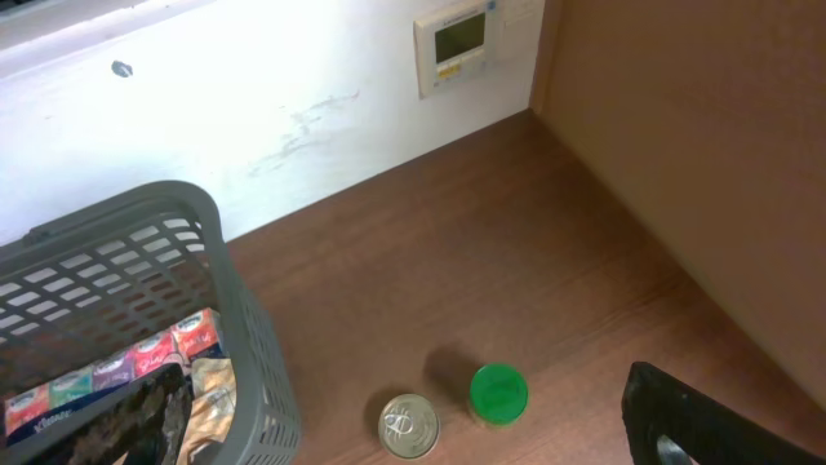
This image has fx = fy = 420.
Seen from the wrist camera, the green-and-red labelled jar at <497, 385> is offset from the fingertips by 9.9 cm to the right.
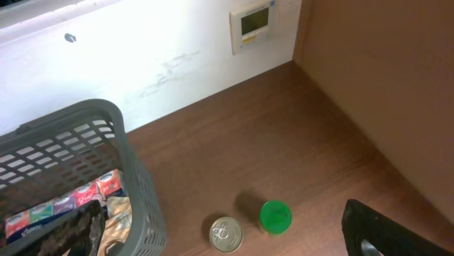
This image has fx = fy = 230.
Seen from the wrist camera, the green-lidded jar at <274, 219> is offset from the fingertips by 10.1 cm to the right.
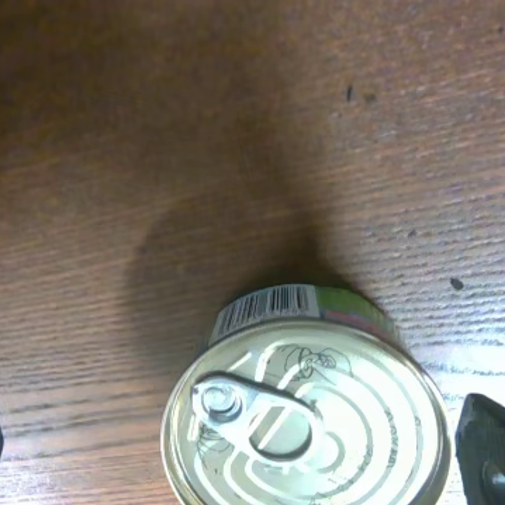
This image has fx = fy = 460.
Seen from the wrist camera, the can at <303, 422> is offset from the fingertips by 1.9 cm to the right.
